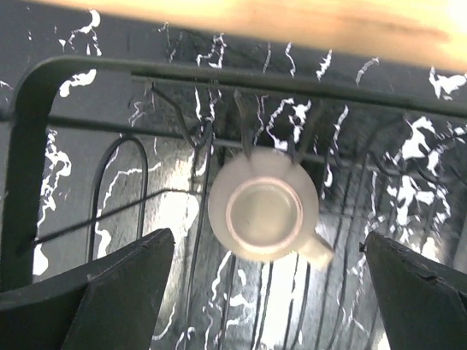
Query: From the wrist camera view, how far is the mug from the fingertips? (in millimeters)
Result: about 28 mm
